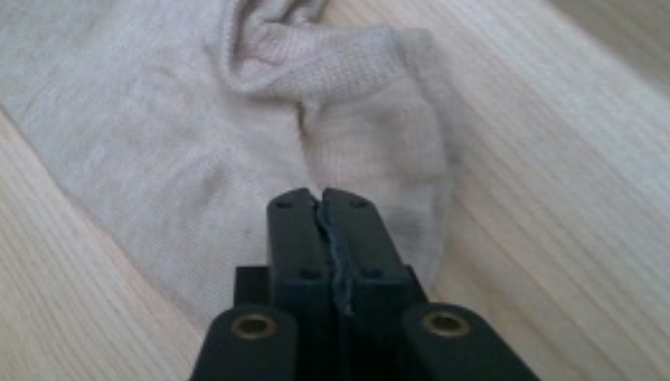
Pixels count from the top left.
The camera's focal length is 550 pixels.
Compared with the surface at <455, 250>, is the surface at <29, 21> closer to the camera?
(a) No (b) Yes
a
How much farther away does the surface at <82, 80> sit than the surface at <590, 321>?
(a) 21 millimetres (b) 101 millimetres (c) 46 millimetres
a
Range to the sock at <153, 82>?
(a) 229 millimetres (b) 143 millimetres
b
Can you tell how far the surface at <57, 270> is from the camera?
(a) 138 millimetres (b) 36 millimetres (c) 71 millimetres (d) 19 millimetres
a
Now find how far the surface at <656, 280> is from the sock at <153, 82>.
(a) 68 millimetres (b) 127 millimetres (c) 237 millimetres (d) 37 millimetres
b
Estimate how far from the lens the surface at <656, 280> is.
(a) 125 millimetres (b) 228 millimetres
a
